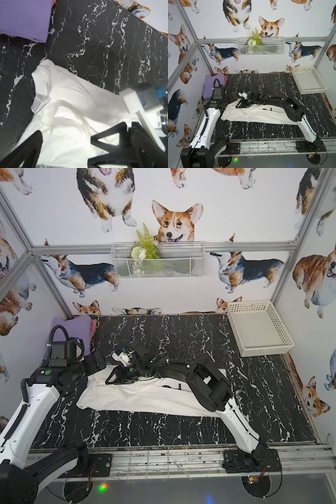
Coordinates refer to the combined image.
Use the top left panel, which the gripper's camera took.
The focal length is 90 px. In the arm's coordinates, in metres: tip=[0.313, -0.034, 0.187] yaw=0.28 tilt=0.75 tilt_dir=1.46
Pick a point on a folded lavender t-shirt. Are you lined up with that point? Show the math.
Folded lavender t-shirt: at (4, 17)
Where the gripper would land if lowered vertically: (67, 116)
Error right in the picture ≈ -0.153 m
Error up in the picture ≈ 0.207 m
Picture right, in the arm's axes = (cos(yaw), sin(yaw)) = (cos(0.28), sin(0.28)) = (0.961, 0.276)
Picture up, in the arm's axes = (-sin(yaw), cos(yaw)) = (-0.276, 0.961)
Move = error right × picture right + error up × picture up = -0.153 × (0.961, 0.276) + 0.207 × (-0.276, 0.961) = (-0.204, 0.157) m
Target = tip + move = (0.313, -0.034) + (-0.204, 0.157) = (0.109, 0.123) m
Length of the move = √((-0.204)² + 0.157²) = 0.257 m
Lined up (within 0.02 m)? 0.257 ≥ 0.02, so no
